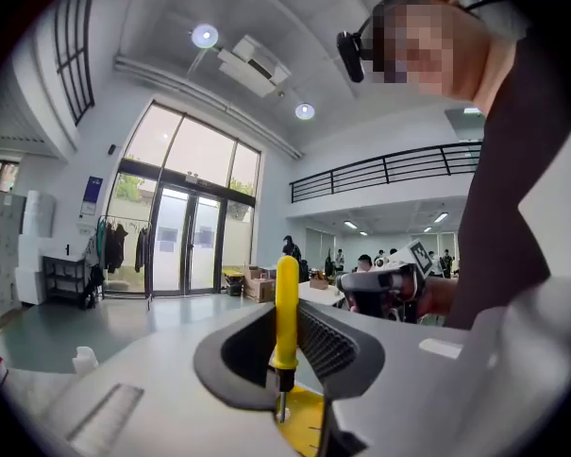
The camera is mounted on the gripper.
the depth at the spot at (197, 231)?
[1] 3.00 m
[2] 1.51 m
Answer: 1
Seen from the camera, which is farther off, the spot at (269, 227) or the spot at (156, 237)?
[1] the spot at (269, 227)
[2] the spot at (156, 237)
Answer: 1
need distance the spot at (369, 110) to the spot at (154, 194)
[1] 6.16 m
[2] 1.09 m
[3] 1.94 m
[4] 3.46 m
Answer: 1
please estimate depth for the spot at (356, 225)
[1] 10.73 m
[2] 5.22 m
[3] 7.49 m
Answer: 2
